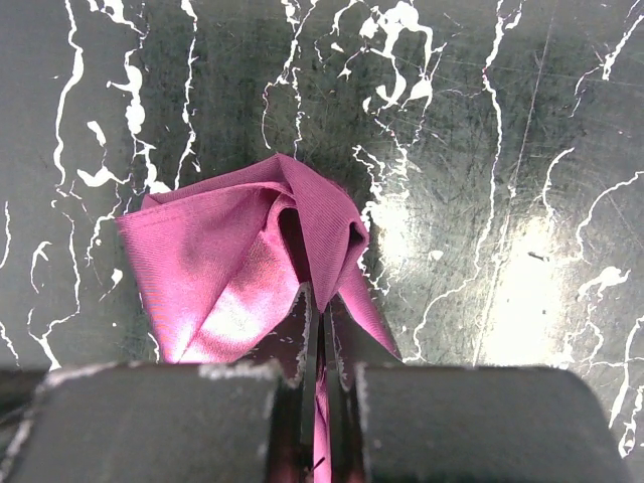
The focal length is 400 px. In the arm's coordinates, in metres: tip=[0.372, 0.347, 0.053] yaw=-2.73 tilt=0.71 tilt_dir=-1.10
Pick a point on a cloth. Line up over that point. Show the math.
Cloth: at (222, 256)
Going straight down, the gripper lands at: (327, 272)
Gap right in the image ≈ -0.044 m
Gap up in the image ≈ 0.012 m
Image right, in the arm's axes = (cos(yaw), sin(yaw)) = (cos(-2.73), sin(-2.73)) = (-0.916, -0.400)
Image up, in the arm's axes = (-sin(yaw), cos(yaw)) = (0.400, -0.916)
Move = gap right × image right + gap up × image up = -0.044 × (-0.916, -0.400) + 0.012 × (0.400, -0.916) = (0.045, 0.007) m
New position = tip + move = (0.372, 0.347) + (0.045, 0.007) = (0.417, 0.354) m
Length of the move = √(0.045² + 0.007²) = 0.046 m
Lined up before the move (within 0.02 m)? 0.046 ≥ 0.02, so no
